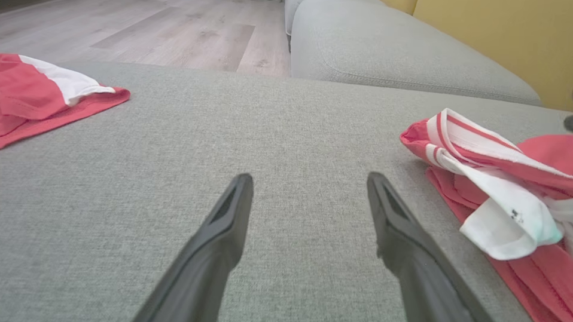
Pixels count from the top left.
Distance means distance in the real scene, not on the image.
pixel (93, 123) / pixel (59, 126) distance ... 1.0 in.
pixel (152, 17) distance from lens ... 82.3 in.
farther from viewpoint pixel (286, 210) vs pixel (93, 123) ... Pixel (93, 123).
